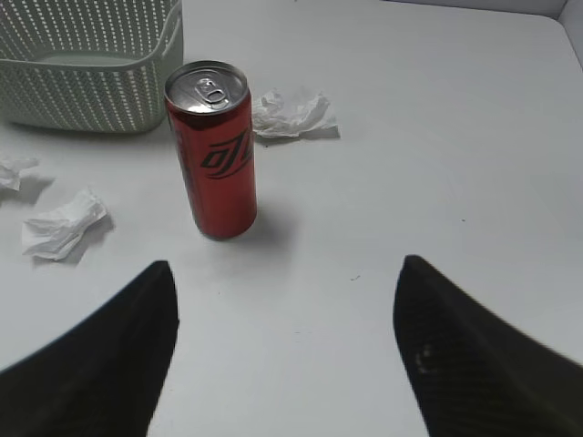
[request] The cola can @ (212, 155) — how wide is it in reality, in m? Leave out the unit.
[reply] 0.054
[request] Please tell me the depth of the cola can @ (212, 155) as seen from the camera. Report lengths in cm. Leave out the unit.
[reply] 30.0
